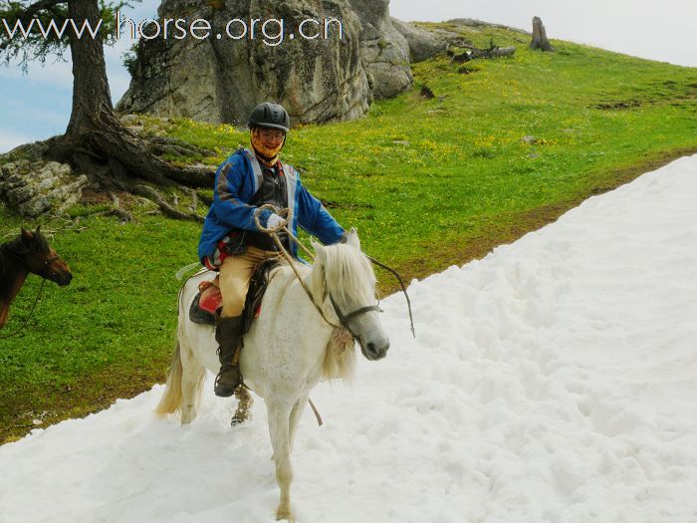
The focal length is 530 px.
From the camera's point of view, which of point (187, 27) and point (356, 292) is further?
point (187, 27)

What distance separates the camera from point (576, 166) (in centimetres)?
2191

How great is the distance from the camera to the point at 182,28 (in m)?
35.1

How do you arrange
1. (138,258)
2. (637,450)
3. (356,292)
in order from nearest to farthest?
(356,292), (637,450), (138,258)

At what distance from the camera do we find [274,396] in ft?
16.8

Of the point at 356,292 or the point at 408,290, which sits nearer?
the point at 356,292

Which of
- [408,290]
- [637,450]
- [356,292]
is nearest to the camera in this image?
[356,292]

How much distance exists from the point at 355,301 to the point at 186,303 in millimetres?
2901

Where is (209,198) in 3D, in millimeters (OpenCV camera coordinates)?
(-4618, -2086, 17562)

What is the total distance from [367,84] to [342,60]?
210 inches

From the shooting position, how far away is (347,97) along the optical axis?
38.1 metres

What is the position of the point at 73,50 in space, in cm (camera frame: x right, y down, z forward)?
(-903, -692, 1733)

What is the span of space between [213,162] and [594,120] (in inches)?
938

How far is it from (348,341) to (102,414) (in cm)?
470

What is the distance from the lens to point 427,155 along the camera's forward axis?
2561cm

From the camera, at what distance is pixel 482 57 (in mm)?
52469

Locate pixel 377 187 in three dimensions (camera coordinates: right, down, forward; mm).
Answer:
(1145, -2872, 20594)

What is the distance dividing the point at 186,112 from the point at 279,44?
292 inches

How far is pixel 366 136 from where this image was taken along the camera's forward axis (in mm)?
29891

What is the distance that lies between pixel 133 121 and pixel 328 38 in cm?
1675

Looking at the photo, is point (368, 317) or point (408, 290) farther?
point (408, 290)

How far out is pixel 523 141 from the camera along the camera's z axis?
89.9 feet

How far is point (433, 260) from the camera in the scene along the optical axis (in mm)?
13789
